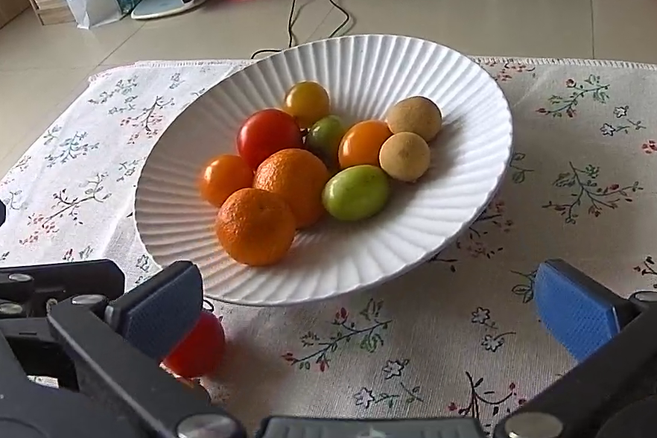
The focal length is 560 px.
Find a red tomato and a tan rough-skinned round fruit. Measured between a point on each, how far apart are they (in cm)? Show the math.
Red tomato: pixel (267, 130), depth ≈ 30.1 cm
Tan rough-skinned round fruit: pixel (416, 113), depth ≈ 28.8 cm
Difference in the image plane ≈ 8.0 cm
Depth difference = 30.1 − 28.8 = 1.3 cm
Total distance = √(difference in the image plane² + depth difference²) = √(8.0² + 1.3²) = 8.1 cm
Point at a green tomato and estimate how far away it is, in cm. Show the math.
Location: (358, 191)
Edges: (323, 204), (389, 182)
Size in pixels = √((389 − 323)² + (204 − 182)²) = 70 px
True size ≈ 3.4 cm
Depth = focal length × true size / size in pixels = 560 × 3.4 / 70 = 27.2 cm
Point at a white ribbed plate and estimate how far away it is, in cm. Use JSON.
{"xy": [366, 73], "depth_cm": 35.1}
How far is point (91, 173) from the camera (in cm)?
38.2
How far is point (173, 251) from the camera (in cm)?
25.4
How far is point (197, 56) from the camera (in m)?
1.210
